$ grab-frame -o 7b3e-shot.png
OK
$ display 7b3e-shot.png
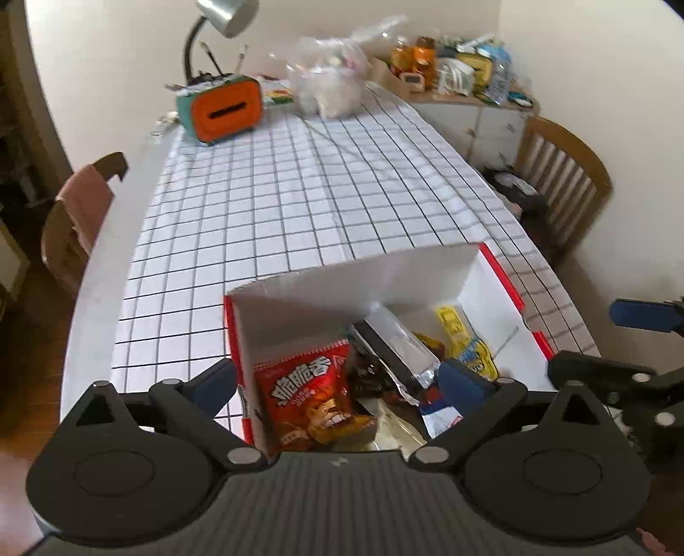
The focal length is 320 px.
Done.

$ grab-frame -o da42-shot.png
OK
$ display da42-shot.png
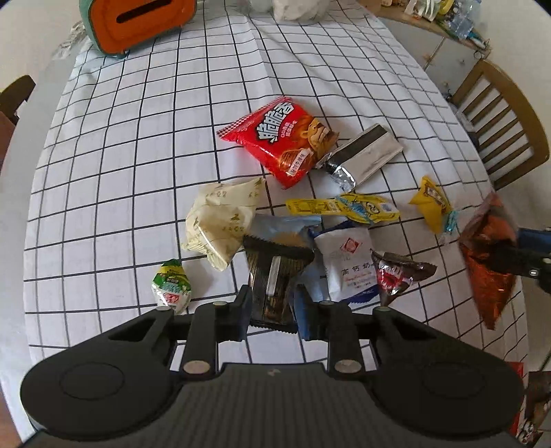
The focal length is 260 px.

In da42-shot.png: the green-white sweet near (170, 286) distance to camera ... 204 millimetres
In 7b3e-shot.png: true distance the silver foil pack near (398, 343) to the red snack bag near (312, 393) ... 103 millimetres
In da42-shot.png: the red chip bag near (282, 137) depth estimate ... 249 millimetres
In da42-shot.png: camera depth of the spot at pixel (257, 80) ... 313 millimetres
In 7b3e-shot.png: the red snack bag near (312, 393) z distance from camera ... 270 millimetres
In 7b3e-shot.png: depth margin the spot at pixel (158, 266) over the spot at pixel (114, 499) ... 410 millimetres
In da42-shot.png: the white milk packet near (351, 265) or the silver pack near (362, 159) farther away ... The silver pack
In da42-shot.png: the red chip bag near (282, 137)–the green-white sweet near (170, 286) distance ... 176 millimetres
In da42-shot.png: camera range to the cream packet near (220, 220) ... 196 millimetres
